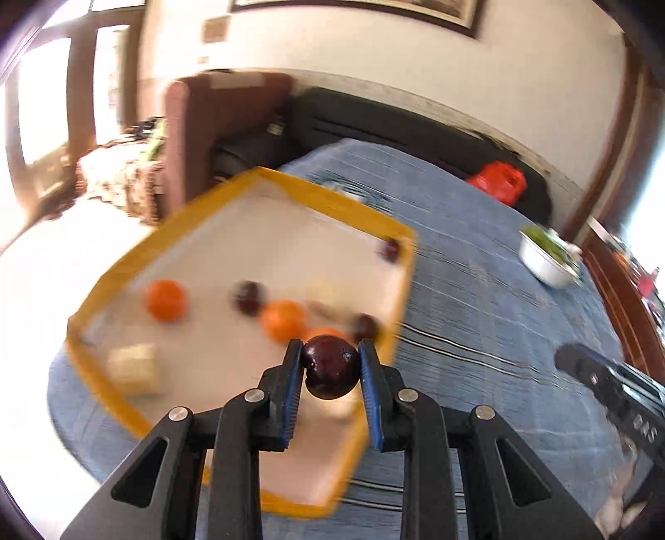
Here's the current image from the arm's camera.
<question>is the yellow-rimmed white tray at pixel column 245, row 179 more distant from the lens than the round dark plum at pixel column 331, row 368</question>
<answer>Yes</answer>
<question>distance camera the surface at column 123, row 254
(in millimetres)</question>
<answer>About 168 millimeters</answer>
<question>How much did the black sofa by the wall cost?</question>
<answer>The photo can't tell us what the sofa cost.</answer>
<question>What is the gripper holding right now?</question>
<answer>A shiny, dark reddish-brown round object.</answer>
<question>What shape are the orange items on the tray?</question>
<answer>They look round, like balls.</answer>
<question>Let me know the depth of the surface at column 299, row 60. (in millimetres)</question>
<answer>About 1352 millimeters</answer>
